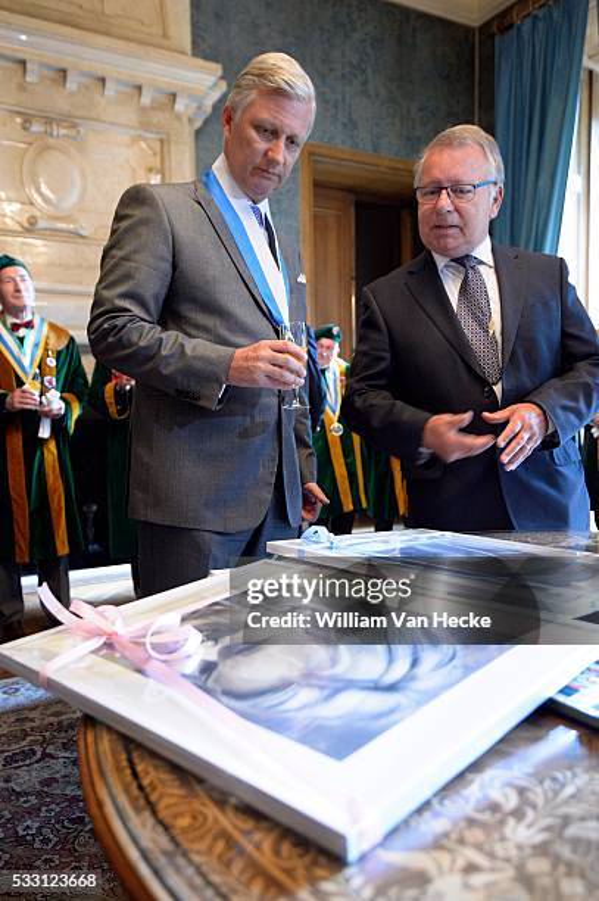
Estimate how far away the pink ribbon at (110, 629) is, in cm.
53.9
